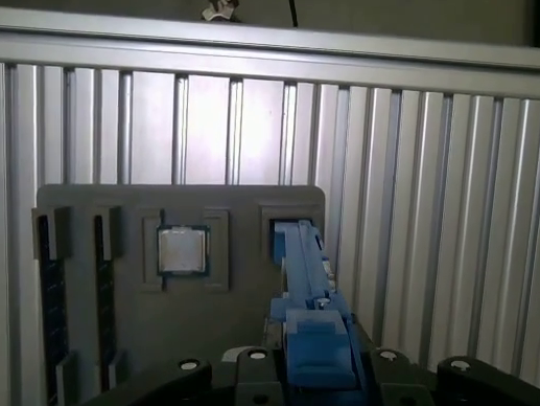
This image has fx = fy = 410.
### Is the spot at 278,358 farther from the camera than the spot at 53,161, or is it the other way around?
Comparing how far the spot at 278,358 and the spot at 53,161 are from the camera, the farther is the spot at 53,161.

### Estimate how far the spot at 45,323 lies from the spot at 53,161 in the physical scene. In m, please.
Measured point to point, the spot at 53,161 and the spot at 45,323 are 0.113m apart.

### Please verify whether the lens is less than 0.72m from the spot at 8,136.
yes

